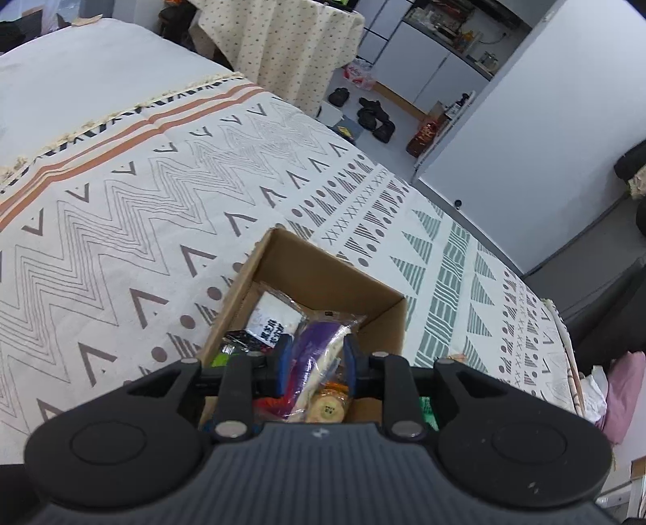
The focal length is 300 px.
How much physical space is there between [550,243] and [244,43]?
67.85 inches

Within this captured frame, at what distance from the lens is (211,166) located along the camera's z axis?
0.415 metres

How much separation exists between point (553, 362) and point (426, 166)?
1231mm

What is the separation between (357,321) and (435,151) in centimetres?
149.8

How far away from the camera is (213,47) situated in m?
0.883

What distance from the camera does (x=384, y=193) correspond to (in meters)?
0.573

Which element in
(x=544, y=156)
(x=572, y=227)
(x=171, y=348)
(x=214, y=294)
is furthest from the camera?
(x=572, y=227)

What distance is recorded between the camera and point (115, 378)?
0.218 meters

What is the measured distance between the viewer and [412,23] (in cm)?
173.4

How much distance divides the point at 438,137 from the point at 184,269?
5.512 feet

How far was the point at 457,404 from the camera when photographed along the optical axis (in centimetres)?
6.6

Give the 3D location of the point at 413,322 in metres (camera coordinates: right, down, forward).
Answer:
(0.135, 0.077, 0.412)

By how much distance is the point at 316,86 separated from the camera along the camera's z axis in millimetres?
790

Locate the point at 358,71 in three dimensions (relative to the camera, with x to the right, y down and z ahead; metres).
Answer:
(0.318, -1.605, 2.044)

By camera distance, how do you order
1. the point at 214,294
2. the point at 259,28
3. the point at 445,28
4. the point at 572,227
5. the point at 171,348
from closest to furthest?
the point at 171,348 → the point at 214,294 → the point at 259,28 → the point at 572,227 → the point at 445,28

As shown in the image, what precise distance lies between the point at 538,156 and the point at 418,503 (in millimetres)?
1608

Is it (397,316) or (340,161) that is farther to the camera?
(340,161)

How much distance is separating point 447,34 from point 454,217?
1793 millimetres

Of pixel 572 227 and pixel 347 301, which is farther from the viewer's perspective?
pixel 572 227

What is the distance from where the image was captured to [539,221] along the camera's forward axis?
1.289 metres

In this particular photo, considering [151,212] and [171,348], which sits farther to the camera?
[151,212]

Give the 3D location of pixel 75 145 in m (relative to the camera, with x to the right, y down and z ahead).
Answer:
(-0.379, -0.192, 0.321)

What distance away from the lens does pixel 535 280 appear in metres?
1.421
